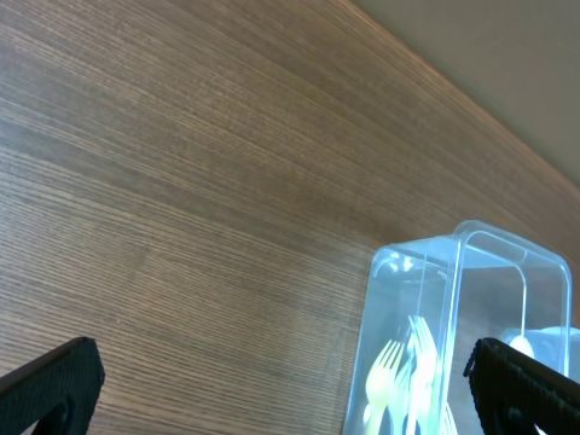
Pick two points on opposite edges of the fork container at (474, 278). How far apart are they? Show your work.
Physical span ≈ 15.9 cm
Edges: (361, 326), (568, 329)
Apparent span = √((568 - 361)² + (329 - 326)²) = 207 px
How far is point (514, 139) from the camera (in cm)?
45.8
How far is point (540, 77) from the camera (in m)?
0.383
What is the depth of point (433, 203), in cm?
38.5
